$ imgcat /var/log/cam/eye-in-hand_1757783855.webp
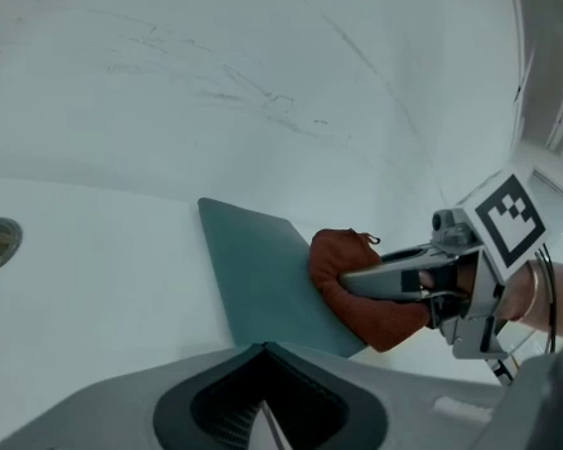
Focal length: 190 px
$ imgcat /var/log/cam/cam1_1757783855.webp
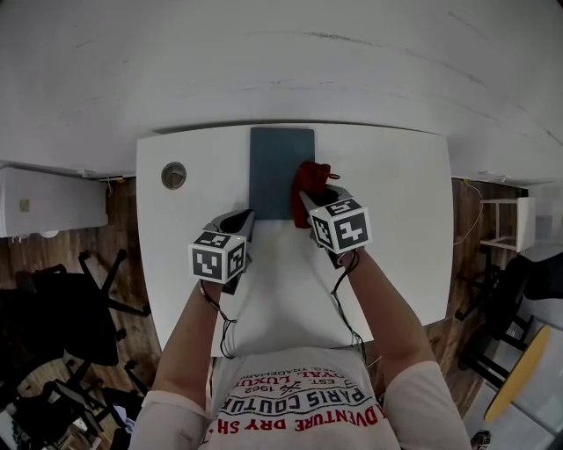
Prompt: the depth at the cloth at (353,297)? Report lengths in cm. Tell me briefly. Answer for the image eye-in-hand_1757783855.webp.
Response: 16.9 centimetres from the camera.

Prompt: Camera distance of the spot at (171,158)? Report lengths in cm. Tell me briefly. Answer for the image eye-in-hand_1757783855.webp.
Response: I'd say 21.2 centimetres.

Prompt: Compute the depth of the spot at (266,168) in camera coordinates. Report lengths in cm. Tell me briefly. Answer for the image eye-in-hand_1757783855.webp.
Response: It's about 28.6 centimetres away.

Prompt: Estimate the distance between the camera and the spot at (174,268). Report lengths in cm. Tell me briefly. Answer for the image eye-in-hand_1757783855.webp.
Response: About 14.2 centimetres.

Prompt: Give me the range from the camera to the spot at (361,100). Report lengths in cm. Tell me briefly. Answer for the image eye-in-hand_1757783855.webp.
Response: Its depth is about 29.3 centimetres.

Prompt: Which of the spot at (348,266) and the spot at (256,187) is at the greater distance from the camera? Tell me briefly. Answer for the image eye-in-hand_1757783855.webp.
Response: The spot at (256,187), it's more distant.

